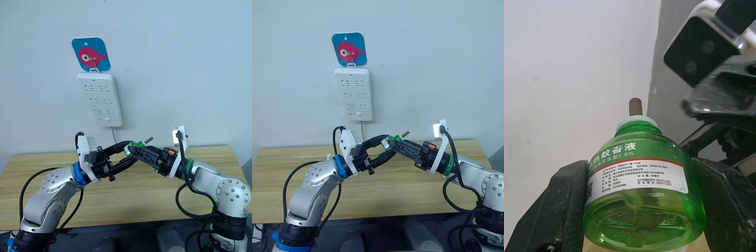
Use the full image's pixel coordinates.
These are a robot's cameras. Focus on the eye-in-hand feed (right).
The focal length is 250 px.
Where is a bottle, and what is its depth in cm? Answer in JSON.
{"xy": [638, 187], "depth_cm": 7.3}
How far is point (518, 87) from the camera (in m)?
0.333
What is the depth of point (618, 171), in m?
0.079
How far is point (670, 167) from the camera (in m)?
0.080
